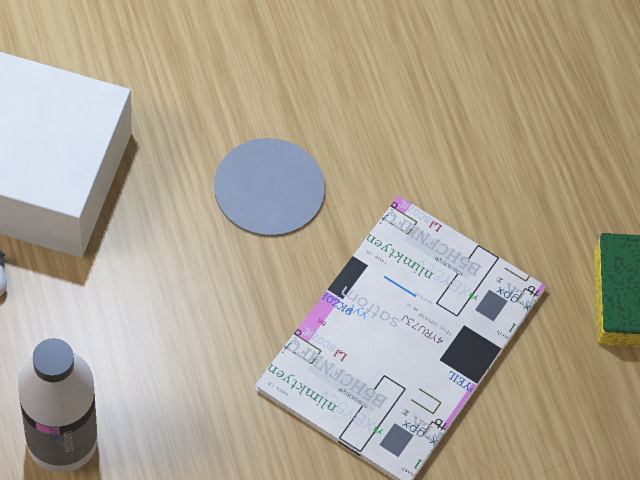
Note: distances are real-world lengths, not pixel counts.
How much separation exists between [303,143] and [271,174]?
4.5 cm

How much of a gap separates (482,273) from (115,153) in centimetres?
32.8

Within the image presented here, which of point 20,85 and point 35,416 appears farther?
point 20,85

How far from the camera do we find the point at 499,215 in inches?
68.43

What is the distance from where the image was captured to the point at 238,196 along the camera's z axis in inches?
67.85

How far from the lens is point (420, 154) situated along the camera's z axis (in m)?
1.761

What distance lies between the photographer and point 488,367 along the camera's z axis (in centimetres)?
165.9

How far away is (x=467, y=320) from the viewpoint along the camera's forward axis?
5.505ft

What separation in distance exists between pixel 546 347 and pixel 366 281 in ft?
0.528

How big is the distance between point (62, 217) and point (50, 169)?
0.139 feet

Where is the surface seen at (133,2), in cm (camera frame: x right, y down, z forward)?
(-16.9, -21.5, 181.4)

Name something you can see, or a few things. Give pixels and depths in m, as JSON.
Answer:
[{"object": "bottle", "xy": [58, 407], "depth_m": 1.494}]

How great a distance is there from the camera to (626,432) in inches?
64.98

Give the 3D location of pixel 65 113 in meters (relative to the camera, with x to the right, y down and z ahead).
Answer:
(-0.212, -0.106, 1.670)

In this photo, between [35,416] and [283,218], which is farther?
[283,218]

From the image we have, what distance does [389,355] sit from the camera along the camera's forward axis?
5.438 feet

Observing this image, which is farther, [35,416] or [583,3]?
[583,3]

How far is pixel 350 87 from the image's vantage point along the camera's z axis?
5.867ft
